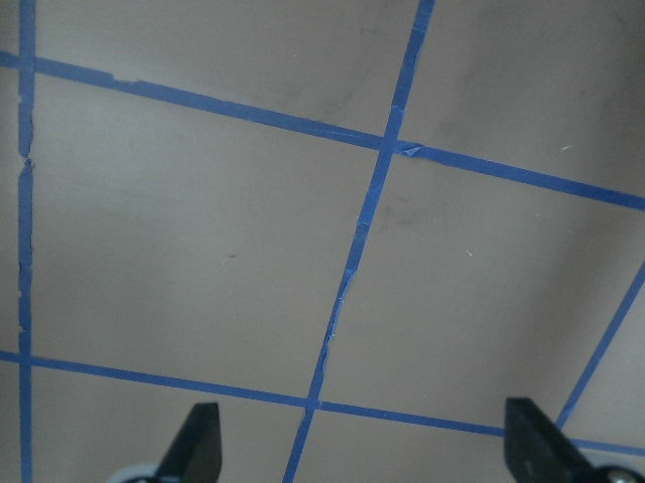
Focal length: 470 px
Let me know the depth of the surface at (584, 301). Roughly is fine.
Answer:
15 in
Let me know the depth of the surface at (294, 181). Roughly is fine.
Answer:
13 in
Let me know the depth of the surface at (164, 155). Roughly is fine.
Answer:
13 in
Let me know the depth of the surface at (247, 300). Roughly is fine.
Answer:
15 in
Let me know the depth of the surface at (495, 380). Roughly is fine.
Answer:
16 in
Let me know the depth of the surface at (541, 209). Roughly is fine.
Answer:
14 in
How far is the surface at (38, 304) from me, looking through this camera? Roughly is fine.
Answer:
14 in
